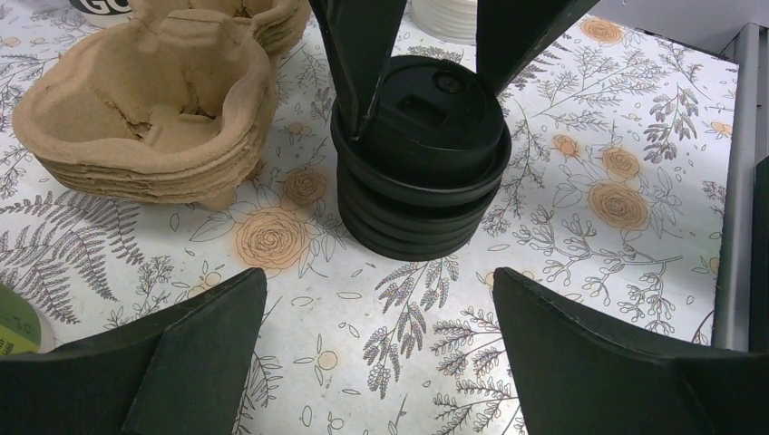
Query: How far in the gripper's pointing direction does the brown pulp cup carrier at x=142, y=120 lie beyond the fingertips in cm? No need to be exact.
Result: 11 centimetres
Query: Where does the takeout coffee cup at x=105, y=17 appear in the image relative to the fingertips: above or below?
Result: Above
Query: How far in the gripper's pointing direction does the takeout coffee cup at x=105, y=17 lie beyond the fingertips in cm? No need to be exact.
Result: 25 centimetres
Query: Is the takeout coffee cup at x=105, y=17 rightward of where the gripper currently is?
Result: No
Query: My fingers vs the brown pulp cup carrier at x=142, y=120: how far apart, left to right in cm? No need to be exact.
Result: 14 centimetres to the left
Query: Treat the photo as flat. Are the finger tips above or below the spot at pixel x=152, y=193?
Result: Below
